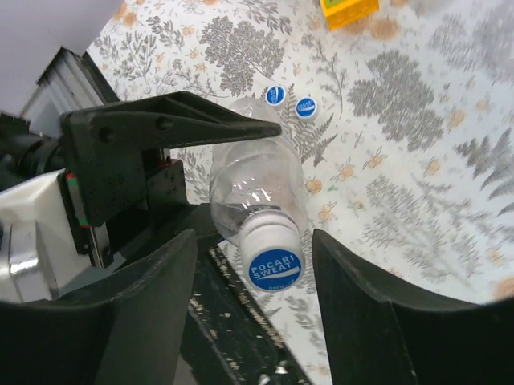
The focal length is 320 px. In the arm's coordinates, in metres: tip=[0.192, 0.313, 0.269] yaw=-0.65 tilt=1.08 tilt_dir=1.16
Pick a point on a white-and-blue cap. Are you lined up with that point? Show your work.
White-and-blue cap: at (275, 261)
Going straight down, the gripper lands at: (254, 236)
Error right in the image ≈ 0.011 m
Error up in the image ≈ -0.012 m
Image right, in the arm's axes = (cos(yaw), sin(yaw)) = (cos(-0.65), sin(-0.65)) = (0.796, -0.605)
Image up, in the arm's axes = (-sin(yaw), cos(yaw)) = (0.605, 0.796)
Move = error right · image right + error up · image up = 0.011 · (0.796, -0.605) + (-0.012) · (0.605, 0.796) = (0.001, -0.016) m
Goal = tip + move = (0.192, 0.313) + (0.001, -0.016) = (0.193, 0.297) m
Distance to move = √(0.001² + (-0.016)²) = 0.016 m
Lined up (within 0.02 m)? 0.016 < 0.02, so yes
